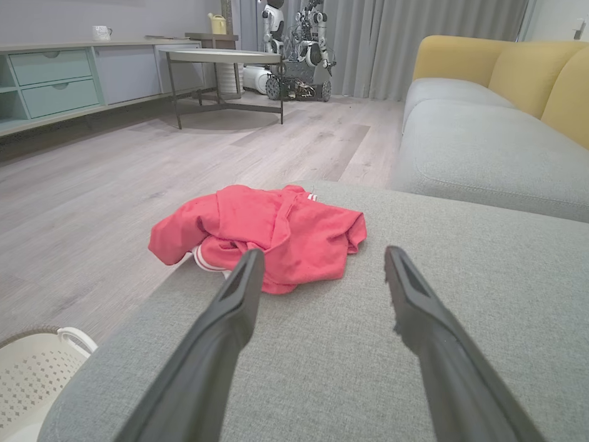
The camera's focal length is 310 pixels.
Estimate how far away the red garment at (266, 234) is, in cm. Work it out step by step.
Real size: about 17.6 cm
Edges: (177, 210), (345, 256)
Size in pixels = sqrt((345 - 177)^2 + (256 - 210)^2) = 174 px
Distance = focal length * real size / size in pixels = 310 * 17.6 / 174 = 31.4 cm
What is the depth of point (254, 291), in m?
0.089
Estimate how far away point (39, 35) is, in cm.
160.5
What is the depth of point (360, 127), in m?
2.343
